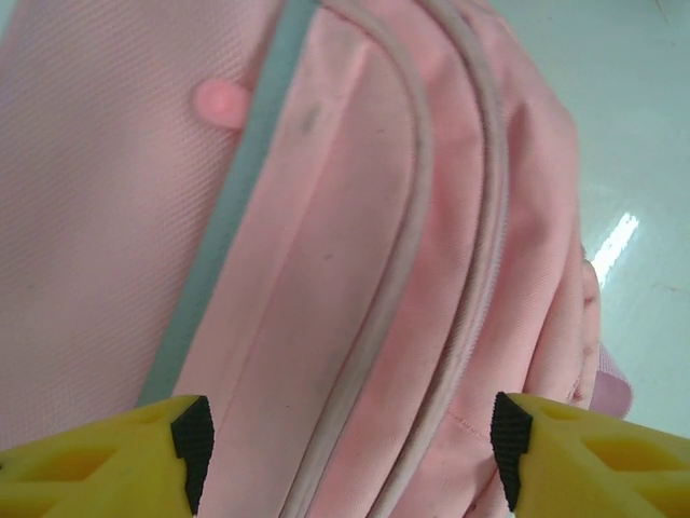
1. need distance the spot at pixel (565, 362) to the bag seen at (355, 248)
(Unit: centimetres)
7.9
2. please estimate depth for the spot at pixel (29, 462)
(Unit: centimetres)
6.4
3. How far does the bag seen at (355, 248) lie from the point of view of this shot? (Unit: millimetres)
125
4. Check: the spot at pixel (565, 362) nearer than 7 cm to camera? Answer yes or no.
no
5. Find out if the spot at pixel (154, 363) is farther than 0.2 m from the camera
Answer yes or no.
no
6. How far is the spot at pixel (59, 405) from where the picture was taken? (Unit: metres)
0.141
